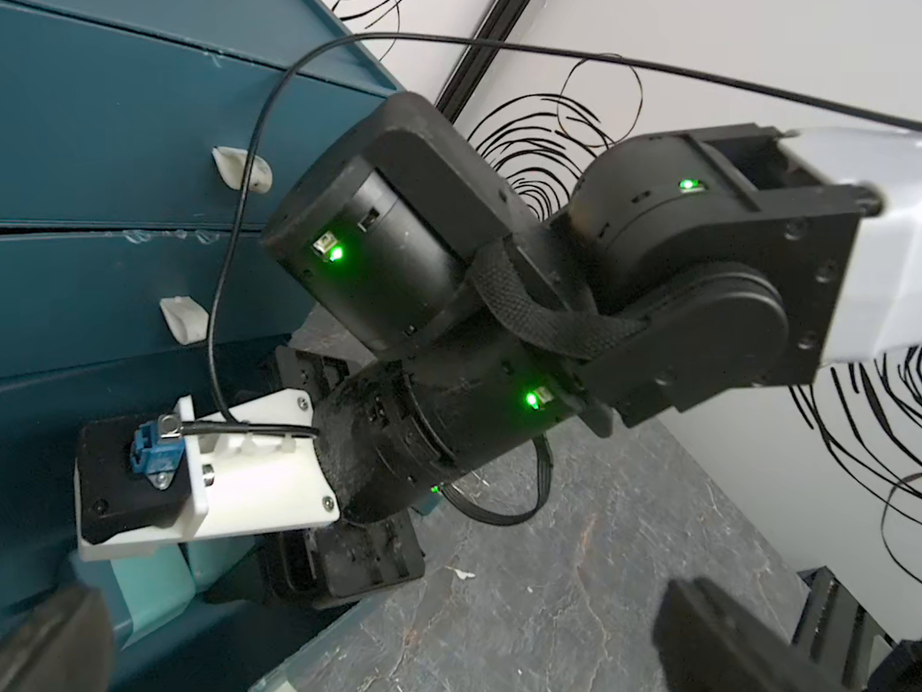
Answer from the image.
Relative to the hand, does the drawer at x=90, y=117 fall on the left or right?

left

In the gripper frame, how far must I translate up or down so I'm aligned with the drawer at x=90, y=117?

4.3 cm up

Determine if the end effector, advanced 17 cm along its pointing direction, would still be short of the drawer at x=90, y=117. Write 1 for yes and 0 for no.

0

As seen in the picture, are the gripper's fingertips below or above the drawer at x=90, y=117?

below

